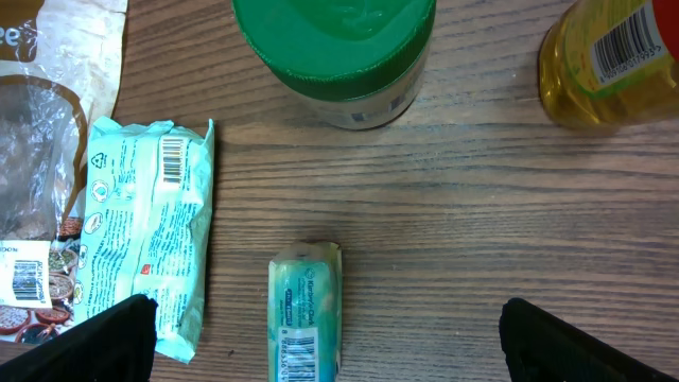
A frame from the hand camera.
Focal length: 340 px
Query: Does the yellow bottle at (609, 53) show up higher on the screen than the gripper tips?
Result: Yes.
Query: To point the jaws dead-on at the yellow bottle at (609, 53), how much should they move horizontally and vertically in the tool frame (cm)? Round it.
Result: Move the gripper 10 cm to the right and 6 cm up.
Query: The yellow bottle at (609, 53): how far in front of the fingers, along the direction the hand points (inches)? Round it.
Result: 2 in or so.
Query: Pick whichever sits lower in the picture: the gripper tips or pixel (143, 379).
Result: In the picture, pixel (143, 379) appears lower than the gripper tips.
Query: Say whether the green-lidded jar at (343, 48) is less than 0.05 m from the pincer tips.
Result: no
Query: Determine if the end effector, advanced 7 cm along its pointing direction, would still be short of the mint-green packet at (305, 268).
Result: no
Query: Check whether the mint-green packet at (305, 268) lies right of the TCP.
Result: no
